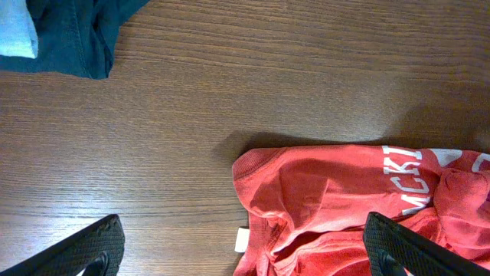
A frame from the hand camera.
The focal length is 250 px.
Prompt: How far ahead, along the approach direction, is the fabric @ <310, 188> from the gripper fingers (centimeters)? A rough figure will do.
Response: 12 centimeters

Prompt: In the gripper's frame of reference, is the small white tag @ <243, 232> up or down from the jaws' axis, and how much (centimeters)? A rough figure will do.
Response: down by 15 centimeters

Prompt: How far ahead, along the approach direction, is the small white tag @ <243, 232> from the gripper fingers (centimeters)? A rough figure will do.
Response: 14 centimeters

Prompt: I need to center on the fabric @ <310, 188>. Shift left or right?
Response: right

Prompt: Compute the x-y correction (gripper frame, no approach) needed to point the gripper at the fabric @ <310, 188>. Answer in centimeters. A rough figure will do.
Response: right by 6 centimeters, down by 8 centimeters

